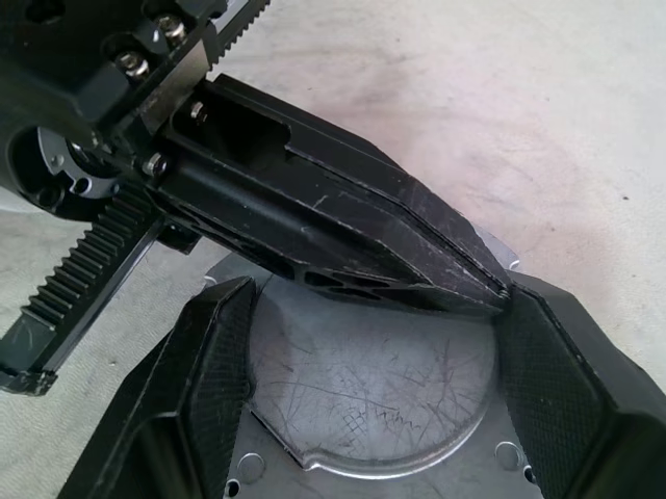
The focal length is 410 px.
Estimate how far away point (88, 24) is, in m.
0.07
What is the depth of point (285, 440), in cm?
8.2
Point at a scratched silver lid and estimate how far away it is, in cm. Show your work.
Pixel: (373, 394)
Opposite edges: (250, 364), (483, 415)
Span in the image = √((483 - 250)² + (415 - 364)²) = 239 px
Actual span ≈ 5.1 cm
Depth = focal length · actual span / span in the image = 410 · 5.1 / 239 = 8.7 cm
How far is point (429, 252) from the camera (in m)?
0.08
